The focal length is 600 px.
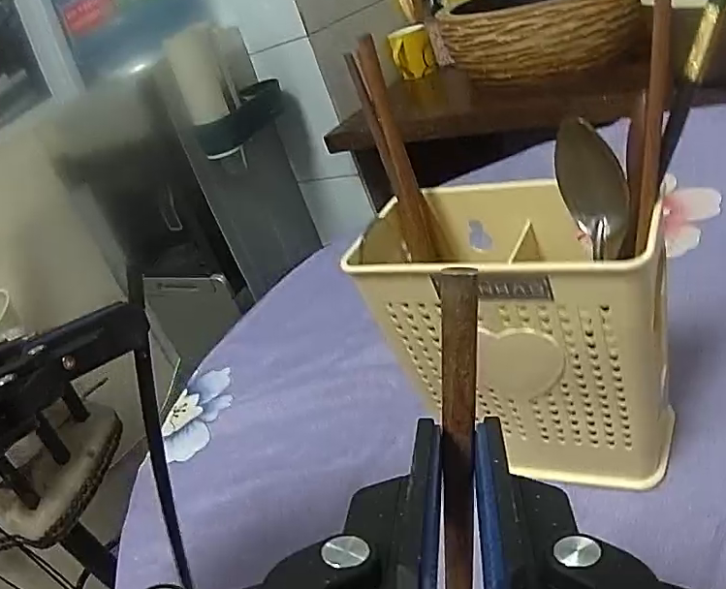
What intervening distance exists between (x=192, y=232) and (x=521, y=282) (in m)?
0.97

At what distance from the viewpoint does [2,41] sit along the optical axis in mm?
1056

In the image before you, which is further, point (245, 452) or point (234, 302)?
point (234, 302)

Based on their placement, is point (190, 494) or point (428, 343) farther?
point (190, 494)

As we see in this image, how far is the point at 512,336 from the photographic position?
252 millimetres

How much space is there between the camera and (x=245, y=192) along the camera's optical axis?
3.744ft

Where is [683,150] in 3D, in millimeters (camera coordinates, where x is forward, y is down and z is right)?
(526, -147, 319)

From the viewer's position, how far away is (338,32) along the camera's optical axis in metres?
1.10

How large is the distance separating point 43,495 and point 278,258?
2.298 ft

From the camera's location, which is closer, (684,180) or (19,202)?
(684,180)

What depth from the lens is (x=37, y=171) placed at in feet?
3.58

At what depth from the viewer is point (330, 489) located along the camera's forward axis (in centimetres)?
37.3

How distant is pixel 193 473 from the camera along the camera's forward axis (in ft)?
1.43

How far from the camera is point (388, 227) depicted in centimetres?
30.7

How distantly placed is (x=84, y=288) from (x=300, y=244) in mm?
489

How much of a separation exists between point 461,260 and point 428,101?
77.5 centimetres

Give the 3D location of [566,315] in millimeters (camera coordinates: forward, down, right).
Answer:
(230, 9, 82)

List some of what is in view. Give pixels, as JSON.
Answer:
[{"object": "brown wooden chopstick", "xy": [457, 531]}]
